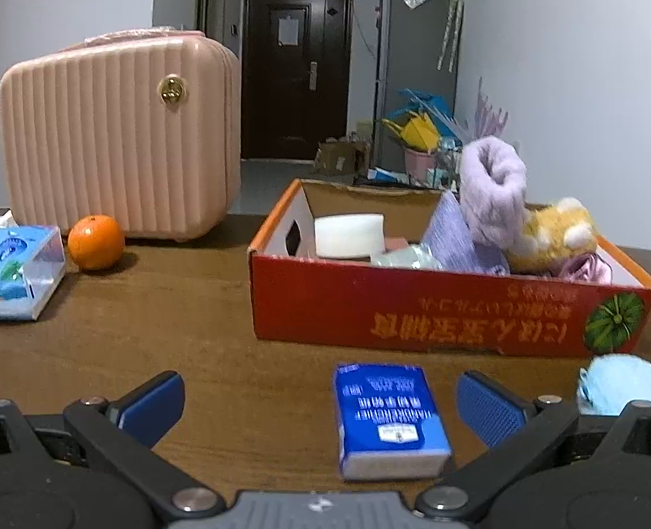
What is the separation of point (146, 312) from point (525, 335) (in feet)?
1.006

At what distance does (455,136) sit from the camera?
2273 millimetres

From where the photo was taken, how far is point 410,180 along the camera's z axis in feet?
9.012

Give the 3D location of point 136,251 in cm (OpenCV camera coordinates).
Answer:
(-21.6, -1.5, 45.8)

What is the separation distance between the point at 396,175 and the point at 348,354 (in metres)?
2.687

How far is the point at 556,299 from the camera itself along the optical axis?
279 mm

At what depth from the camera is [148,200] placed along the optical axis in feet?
1.458

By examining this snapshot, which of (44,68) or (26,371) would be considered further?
(44,68)

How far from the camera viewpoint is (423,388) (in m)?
0.235

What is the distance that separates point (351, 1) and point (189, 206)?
4.440 meters

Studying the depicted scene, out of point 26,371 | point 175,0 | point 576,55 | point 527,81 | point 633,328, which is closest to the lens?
point 26,371

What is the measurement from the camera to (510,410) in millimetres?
104

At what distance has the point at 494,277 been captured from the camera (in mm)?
275

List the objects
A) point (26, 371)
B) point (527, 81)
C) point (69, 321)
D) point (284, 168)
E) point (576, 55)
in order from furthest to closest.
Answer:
point (284, 168), point (527, 81), point (576, 55), point (69, 321), point (26, 371)

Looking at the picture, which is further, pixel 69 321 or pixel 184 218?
pixel 184 218

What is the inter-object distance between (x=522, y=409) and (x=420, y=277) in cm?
18.3

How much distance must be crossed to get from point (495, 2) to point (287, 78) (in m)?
2.913

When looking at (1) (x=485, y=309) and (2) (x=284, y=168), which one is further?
(2) (x=284, y=168)

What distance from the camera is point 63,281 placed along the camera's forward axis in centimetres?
38.2

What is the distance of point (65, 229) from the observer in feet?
1.502

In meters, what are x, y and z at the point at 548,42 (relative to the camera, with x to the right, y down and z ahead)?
(0.858, -0.858, 1.329)

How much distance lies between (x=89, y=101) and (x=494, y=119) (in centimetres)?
203.5

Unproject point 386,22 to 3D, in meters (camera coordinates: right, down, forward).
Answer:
(0.416, -1.640, 2.563)
